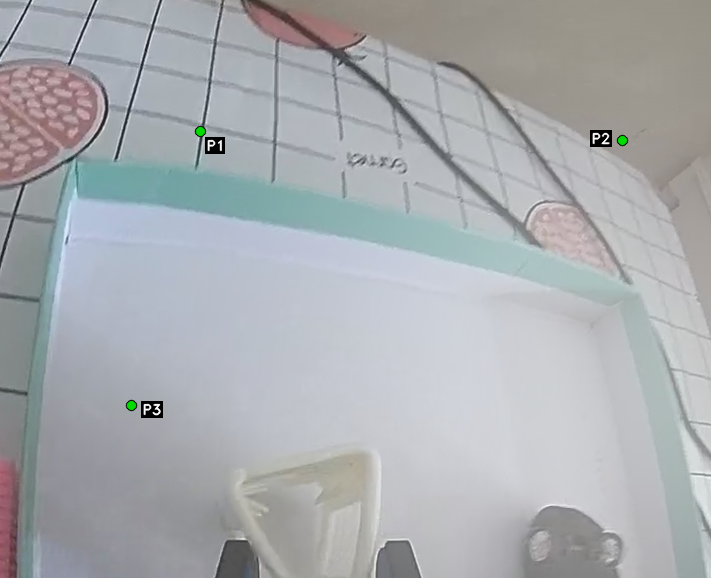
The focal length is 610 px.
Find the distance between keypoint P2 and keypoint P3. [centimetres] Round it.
~45cm
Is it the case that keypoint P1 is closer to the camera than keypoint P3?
no
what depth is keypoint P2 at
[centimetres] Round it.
~47cm
